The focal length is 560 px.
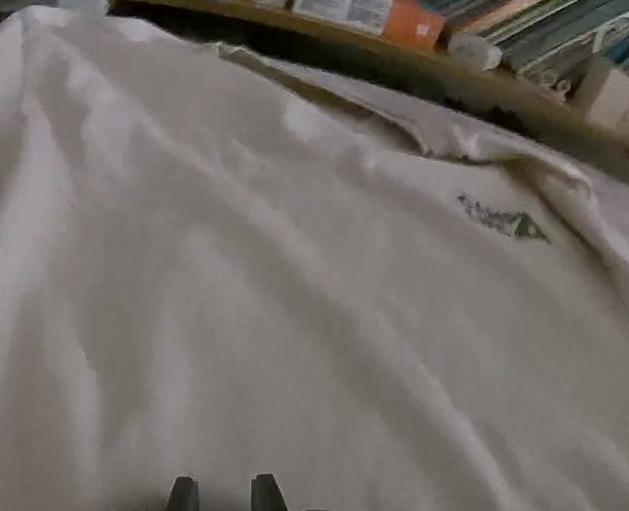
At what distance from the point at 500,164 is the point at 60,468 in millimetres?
362

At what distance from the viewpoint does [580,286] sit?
12.27 inches

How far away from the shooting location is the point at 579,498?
0.635ft

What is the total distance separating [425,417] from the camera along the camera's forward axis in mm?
196

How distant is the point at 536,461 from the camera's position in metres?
0.20

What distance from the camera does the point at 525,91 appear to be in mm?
566

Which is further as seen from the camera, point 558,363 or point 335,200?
point 335,200

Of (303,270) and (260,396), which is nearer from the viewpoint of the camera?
(260,396)

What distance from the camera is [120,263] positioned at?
0.669 feet

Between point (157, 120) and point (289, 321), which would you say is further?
point (157, 120)

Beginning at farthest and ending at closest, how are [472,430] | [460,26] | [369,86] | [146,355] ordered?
[460,26]
[369,86]
[472,430]
[146,355]

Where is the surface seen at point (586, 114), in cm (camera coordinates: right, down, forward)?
(32.2, -17.5, 59.3)

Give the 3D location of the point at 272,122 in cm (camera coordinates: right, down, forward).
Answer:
(-2.2, -7.7, 31.7)

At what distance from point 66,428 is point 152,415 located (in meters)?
0.03

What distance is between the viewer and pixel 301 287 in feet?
0.74

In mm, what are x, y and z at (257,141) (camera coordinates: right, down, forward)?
(-29, -62, 299)

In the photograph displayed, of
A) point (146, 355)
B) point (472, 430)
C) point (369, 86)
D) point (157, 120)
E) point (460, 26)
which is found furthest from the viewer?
point (460, 26)

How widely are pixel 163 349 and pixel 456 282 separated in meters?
0.15

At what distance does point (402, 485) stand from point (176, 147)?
0.613 feet

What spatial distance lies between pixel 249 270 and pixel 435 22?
0.41 meters

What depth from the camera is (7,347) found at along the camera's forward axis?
6.24 inches

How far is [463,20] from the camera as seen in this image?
0.57 m
